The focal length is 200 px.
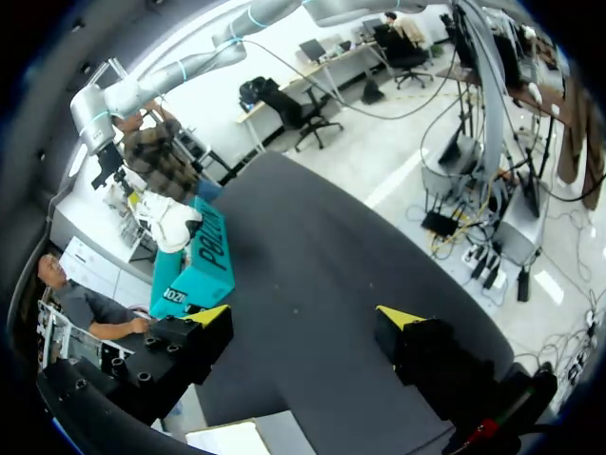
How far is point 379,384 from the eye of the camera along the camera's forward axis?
234 mm

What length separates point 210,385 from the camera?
382 mm

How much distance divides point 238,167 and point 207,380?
3.20 m

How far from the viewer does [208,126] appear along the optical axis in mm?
2556

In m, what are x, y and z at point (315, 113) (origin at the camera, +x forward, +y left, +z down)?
(2.005, -0.137, -1.281)

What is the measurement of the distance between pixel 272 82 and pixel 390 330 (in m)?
3.09

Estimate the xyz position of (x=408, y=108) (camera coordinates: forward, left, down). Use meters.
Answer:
(1.846, -1.251, -1.434)

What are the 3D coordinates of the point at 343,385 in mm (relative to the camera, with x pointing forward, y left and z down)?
(261, -70, 271)

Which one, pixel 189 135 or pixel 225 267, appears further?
pixel 189 135

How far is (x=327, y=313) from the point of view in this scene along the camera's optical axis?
0.36 meters

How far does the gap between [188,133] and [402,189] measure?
103.02 inches

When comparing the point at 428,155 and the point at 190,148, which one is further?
the point at 190,148

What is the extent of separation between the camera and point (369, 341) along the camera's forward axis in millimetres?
290

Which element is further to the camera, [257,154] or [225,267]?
[257,154]

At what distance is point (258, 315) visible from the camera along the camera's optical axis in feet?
1.46

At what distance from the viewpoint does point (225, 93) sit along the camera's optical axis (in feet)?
7.88

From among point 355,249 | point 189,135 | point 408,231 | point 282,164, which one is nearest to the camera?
point 355,249

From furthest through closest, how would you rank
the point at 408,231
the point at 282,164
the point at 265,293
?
the point at 408,231 → the point at 282,164 → the point at 265,293

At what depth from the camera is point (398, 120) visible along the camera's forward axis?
1.82 m

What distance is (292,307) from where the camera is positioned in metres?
0.41

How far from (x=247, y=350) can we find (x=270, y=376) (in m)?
0.09

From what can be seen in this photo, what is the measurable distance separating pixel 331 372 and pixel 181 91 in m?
3.43

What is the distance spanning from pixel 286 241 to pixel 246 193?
0.40 m
